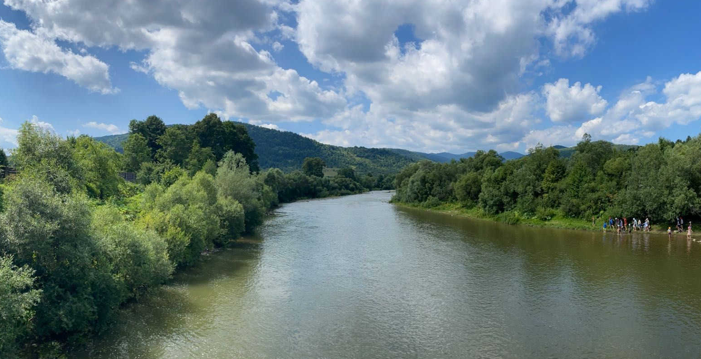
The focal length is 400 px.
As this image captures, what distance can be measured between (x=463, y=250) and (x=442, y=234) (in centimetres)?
986

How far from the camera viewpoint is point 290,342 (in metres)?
17.0

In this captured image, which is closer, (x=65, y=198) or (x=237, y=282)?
(x=65, y=198)

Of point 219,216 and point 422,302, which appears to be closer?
point 422,302

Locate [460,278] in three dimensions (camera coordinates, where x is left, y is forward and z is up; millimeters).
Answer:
(-7273, 26391, -6571)

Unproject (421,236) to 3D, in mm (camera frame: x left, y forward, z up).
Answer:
(-7838, 44018, -6364)

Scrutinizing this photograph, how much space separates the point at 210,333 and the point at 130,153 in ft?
174

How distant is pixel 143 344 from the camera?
1647cm

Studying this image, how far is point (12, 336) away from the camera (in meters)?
12.9

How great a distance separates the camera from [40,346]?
15118mm

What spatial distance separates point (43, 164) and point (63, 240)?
1034 centimetres

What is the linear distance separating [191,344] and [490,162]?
67002 millimetres

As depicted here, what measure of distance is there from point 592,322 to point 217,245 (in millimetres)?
28905

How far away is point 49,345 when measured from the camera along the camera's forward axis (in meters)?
15.1

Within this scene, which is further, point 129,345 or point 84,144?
point 84,144

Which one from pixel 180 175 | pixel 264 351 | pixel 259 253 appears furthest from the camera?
pixel 180 175

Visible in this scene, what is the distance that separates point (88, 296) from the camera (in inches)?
638

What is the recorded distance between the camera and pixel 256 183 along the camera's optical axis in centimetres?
5452

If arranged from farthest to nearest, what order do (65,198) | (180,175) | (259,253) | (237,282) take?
(180,175) > (259,253) > (237,282) > (65,198)

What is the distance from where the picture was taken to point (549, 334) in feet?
58.1

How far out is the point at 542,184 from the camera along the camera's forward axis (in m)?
57.2

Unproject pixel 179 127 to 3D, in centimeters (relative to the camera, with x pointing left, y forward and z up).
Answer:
(3335, 7702, 1007)

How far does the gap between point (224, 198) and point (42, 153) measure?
15.8m
